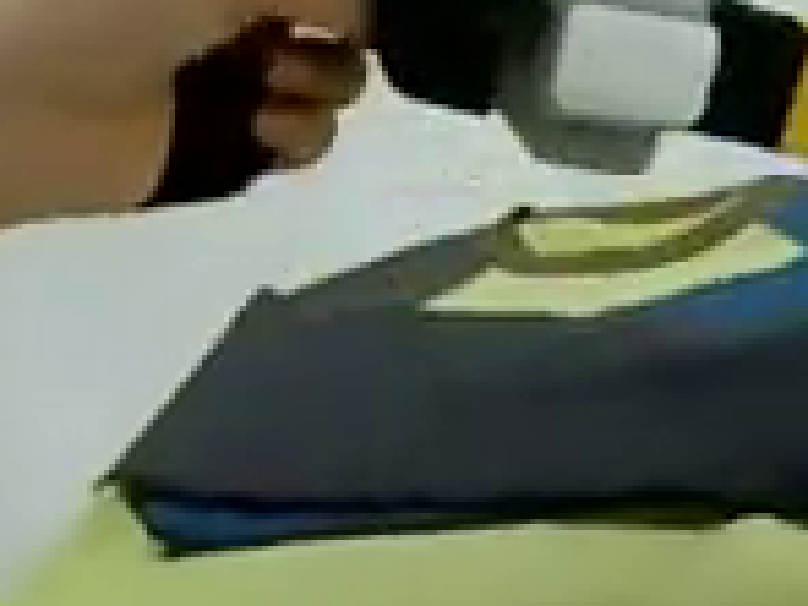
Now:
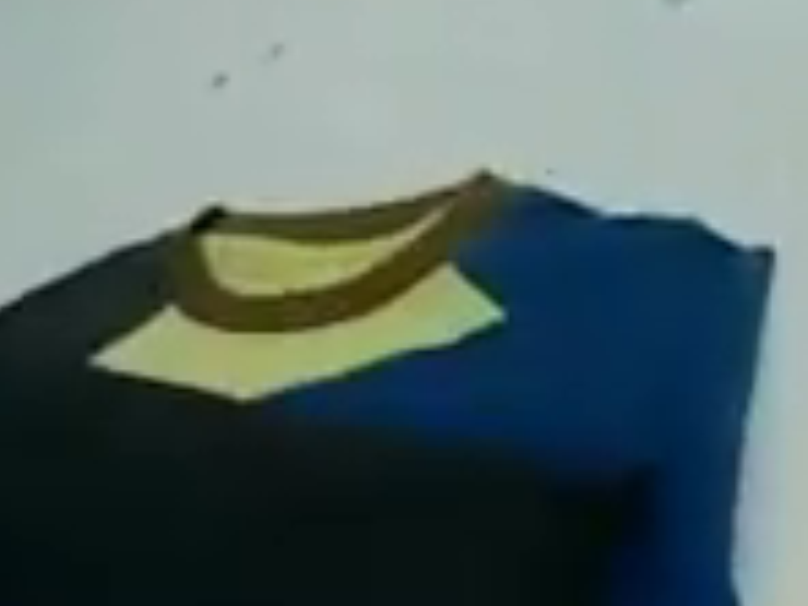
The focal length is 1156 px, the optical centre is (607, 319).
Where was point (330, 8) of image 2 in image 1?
hidden
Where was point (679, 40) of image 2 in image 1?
out of view
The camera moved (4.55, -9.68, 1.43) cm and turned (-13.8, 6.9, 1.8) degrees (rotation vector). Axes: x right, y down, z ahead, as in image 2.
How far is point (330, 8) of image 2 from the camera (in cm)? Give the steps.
Same point in image 1: hidden, so can't triangulate
Depth ≈ 58.3 cm
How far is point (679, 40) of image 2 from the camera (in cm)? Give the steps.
Same point in image 1: out of view, so can't triangulate
Depth ≈ 48.0 cm
